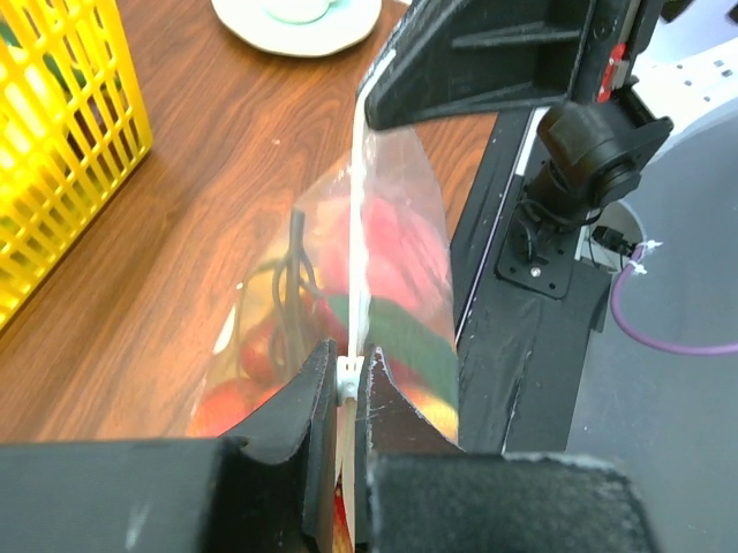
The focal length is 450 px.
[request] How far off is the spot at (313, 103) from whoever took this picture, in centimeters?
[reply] approximately 49.5 centimeters
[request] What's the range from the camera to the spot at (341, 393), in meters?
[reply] approximately 0.126 meters
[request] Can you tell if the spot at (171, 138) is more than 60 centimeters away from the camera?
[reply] no
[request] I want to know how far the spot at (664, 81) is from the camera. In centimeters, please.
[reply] approximately 34.3 centimeters
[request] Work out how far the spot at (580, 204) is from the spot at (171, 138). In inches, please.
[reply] approximately 15.8 inches
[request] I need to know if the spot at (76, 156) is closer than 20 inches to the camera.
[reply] yes
